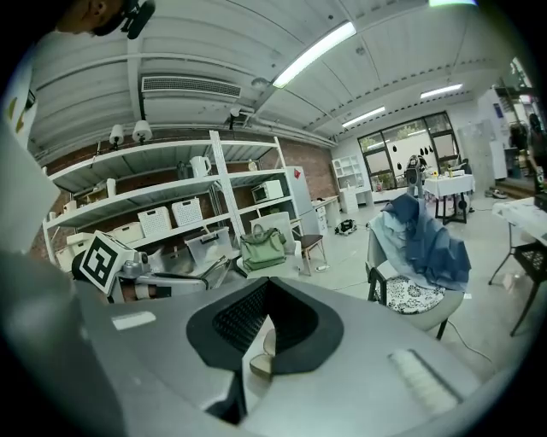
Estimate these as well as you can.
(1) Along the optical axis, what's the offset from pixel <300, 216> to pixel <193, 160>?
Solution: -0.85 m
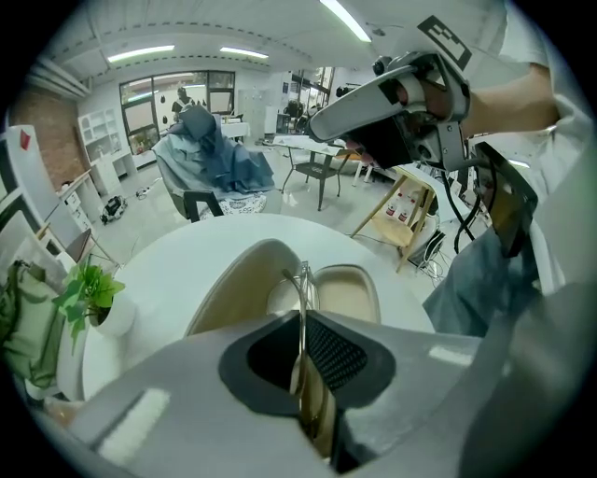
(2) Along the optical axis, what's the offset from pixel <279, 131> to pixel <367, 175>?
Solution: -1.74 m
